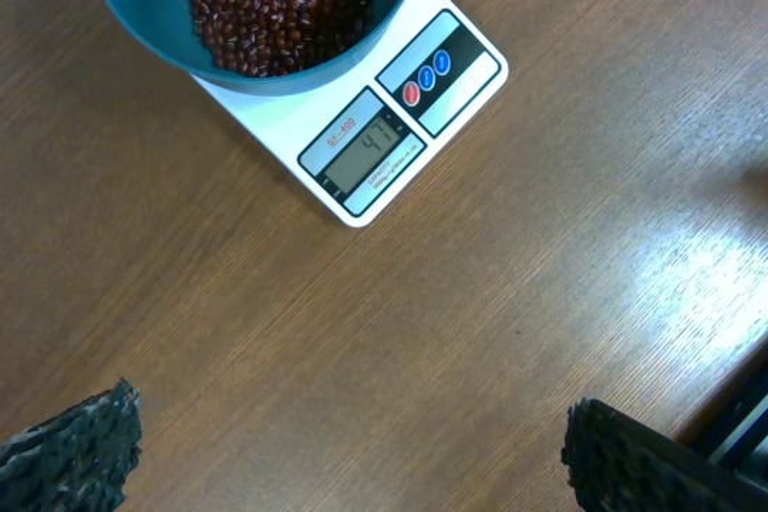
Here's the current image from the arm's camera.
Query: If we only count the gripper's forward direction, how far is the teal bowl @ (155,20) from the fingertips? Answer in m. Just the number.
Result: 0.215
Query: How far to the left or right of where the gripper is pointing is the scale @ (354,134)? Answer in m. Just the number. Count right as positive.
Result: -0.004
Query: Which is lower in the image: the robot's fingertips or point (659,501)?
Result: point (659,501)
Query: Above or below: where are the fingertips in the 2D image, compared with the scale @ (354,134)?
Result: below
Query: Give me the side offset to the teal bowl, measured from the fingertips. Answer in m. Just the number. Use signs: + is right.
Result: -0.113
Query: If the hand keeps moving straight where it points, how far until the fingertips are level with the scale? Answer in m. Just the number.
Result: 0.233
